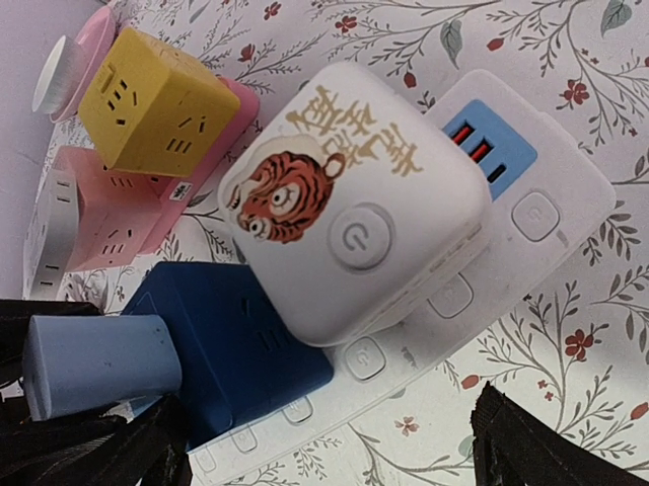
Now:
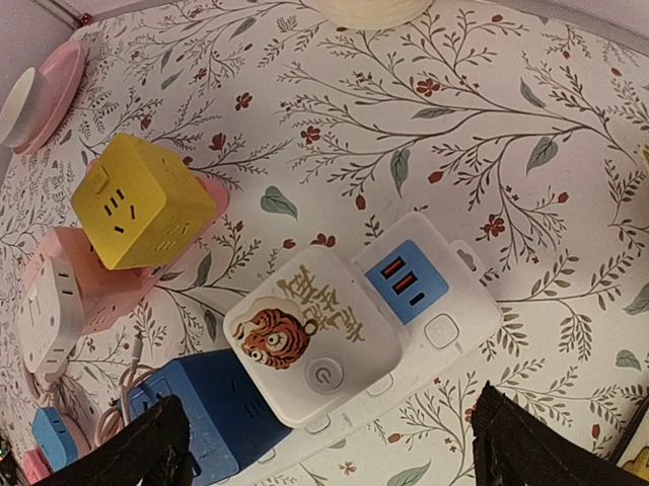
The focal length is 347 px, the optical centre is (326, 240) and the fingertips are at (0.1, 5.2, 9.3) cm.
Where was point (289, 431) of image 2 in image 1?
[328, 376]
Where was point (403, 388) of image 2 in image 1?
[487, 306]
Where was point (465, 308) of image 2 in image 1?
[564, 182]
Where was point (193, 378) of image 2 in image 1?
[182, 286]
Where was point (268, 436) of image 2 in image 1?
[295, 378]
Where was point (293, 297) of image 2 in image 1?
[308, 129]
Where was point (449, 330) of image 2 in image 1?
[546, 213]
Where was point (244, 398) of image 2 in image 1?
[260, 324]
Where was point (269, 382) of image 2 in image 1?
[272, 265]
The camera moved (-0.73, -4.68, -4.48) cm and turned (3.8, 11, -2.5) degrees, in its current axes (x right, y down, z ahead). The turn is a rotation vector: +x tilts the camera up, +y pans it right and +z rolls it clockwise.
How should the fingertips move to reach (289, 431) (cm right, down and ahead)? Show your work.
In image 1: (328, 376)
Lens distortion: too large to triangulate
Depth by eye ≈ 17.3 cm
Right of the camera ≈ -2.1 cm
Down from the camera ≈ 10.7 cm
Offset = (right, down, depth) − fingertips = (-2.1, 10.7, 17.3) − (0.1, 5.2, 9.3) = (-2.2, 5.5, 8.0) cm
If I closed now, would that point be between the fingertips? no
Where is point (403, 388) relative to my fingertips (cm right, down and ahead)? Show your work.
In image 1: (487, 306)
Lens distortion: too large to triangulate
Depth by eye ≈ 16.2 cm
Right of the camera ≈ 3.9 cm
Down from the camera ≈ 7.5 cm
Offset = (right, down, depth) − fingertips = (3.9, 7.5, 16.2) − (0.1, 5.2, 9.3) = (3.8, 2.3, 6.9) cm
If I closed now, would that point be between the fingertips? no
